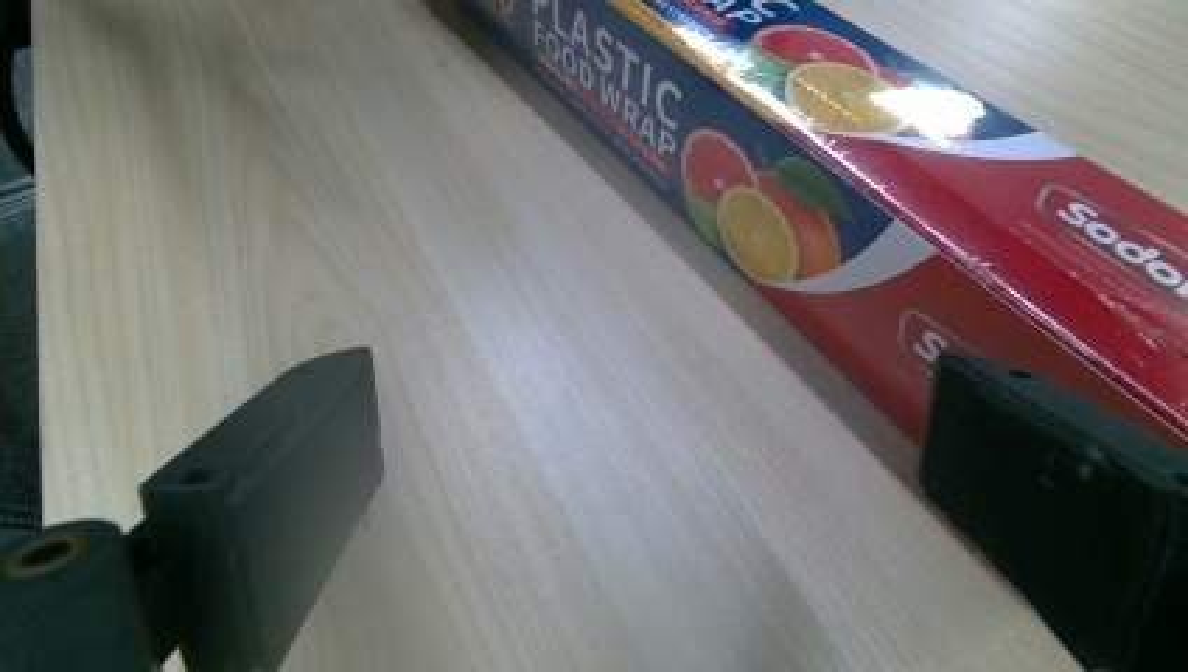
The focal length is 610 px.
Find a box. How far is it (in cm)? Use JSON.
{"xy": [928, 233], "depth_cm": 12.5}
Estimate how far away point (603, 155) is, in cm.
21.7
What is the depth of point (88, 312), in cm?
17.7
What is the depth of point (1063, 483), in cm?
6.7
